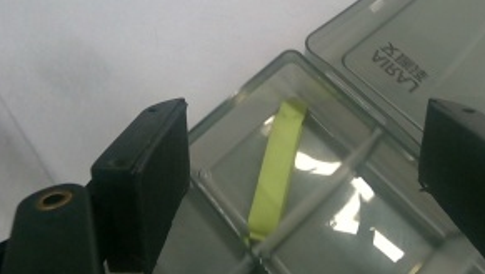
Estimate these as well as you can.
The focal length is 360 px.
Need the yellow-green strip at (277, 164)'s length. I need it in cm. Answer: 6.8
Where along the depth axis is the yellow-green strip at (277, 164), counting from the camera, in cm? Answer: 16.0
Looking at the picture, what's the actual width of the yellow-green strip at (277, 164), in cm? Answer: 1.4
